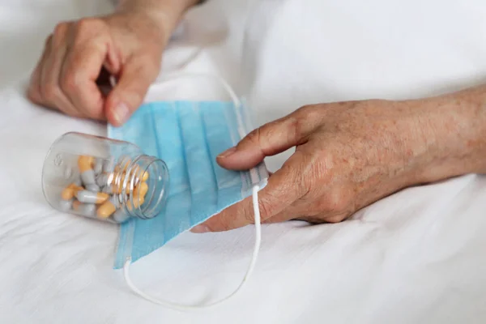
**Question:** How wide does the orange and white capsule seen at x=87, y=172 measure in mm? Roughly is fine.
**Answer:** 7

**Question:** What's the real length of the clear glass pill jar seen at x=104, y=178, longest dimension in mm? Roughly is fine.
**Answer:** 69

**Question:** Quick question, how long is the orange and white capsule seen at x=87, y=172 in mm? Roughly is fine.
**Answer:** 20

